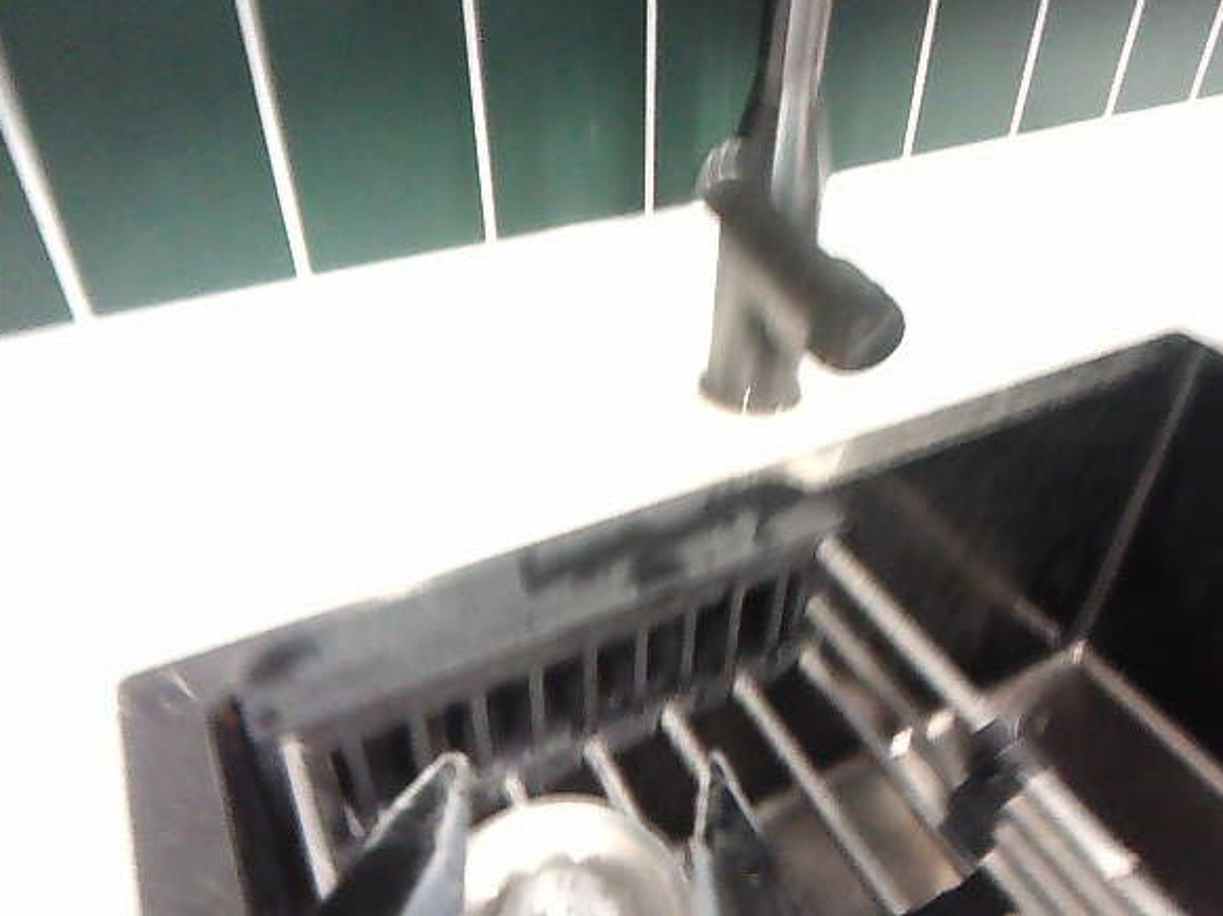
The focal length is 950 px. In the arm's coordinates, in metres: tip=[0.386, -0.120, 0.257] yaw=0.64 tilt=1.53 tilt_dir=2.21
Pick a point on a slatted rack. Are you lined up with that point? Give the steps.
Slatted rack: at (826, 706)
Spot straight below the gripper: below the image
Gap right in the image ~ 0.061 m
Gap up in the image ~ 0.204 m
Image right, in the arm's axes = (cos(yaw), sin(yaw)) = (cos(0.64), sin(0.64)) = (0.802, 0.597)
Image up, in the arm's axes = (-sin(yaw), cos(yaw)) = (-0.597, 0.802)
Move = gap right * image right + gap up * image up = 0.061 * (0.802, 0.597) + 0.204 * (-0.597, 0.802) = (-0.073, 0.200) m
Goal = tip + move = (0.386, -0.120) + (-0.073, 0.200) = (0.313, 0.080) m
Distance to move = sqrt((-0.073)**2 + 0.200**2) = 0.213 m
Lined up (within 0.02 m)? 0.213 >= 0.02, so no
